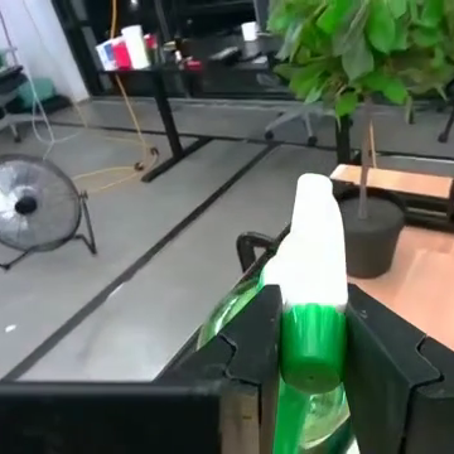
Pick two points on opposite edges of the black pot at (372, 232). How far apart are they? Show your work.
True span ≈ 13.3 cm
Edge pixels: (368, 187), (380, 274)
Apparent span = √((380 − 368)² + (274 − 187)²) = 88 px
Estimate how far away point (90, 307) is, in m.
1.889
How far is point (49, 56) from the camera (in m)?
4.278
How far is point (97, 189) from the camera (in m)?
2.875
